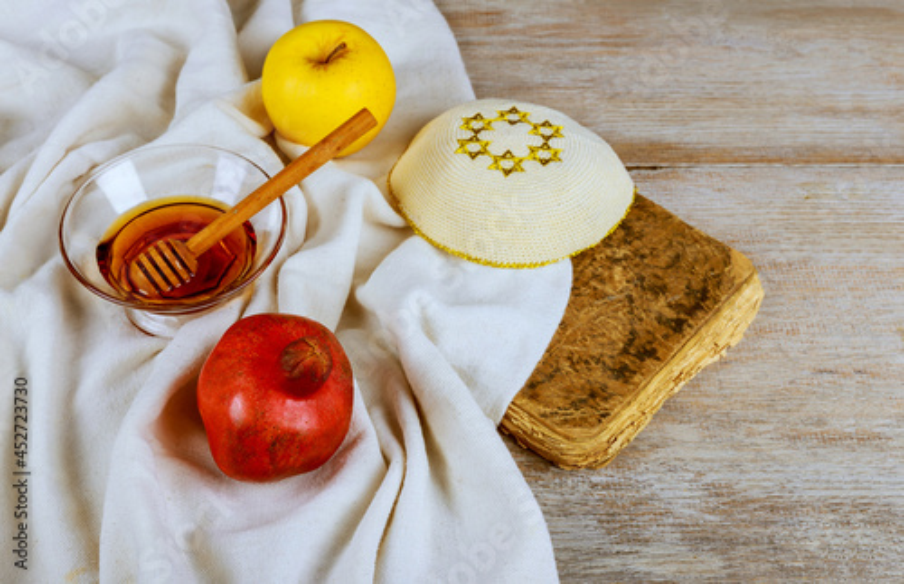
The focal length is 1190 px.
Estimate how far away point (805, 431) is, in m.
0.784
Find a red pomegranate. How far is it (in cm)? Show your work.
Position in the image: (275, 396)
Opposite edges: (248, 480), (301, 317)
Apparent size = sqrt((301 - 248)**2 + (480 - 317)**2) = 171 px
Physical size ~ 9.3 cm
Depth = focal length * physical size / apparent size = 1190 * 9.3 / 171 = 64.7 cm
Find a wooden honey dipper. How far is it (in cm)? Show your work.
Position in the image: (187, 254)
Opposite edges: (138, 286), (373, 116)
Apparent size = sqrt((373 - 138)**2 + (286 - 116)**2) = 290 px
Physical size ~ 17.4 cm
Depth = focal length * physical size / apparent size = 1190 * 17.4 / 290 = 71.4 cm
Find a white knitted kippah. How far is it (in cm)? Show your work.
Position in the image: (510, 185)
Opposite edges: (389, 176), (631, 194)
Apparent size = sqrt((631 - 389)**2 + (194 - 176)**2) = 243 px
Physical size ~ 15.8 cm
Depth = focal length * physical size / apparent size = 1190 * 15.8 / 243 = 77.4 cm
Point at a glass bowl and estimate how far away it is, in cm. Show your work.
Position in the image: (163, 188)
Opposite edges: (60, 244), (281, 197)
Apparent size = sqrt((281 - 60)**2 + (244 - 197)**2) = 226 px
Physical size ~ 14.3 cm
Depth = focal length * physical size / apparent size = 1190 * 14.3 / 226 = 75.3 cm
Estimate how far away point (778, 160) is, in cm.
94.0
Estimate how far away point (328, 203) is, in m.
0.789
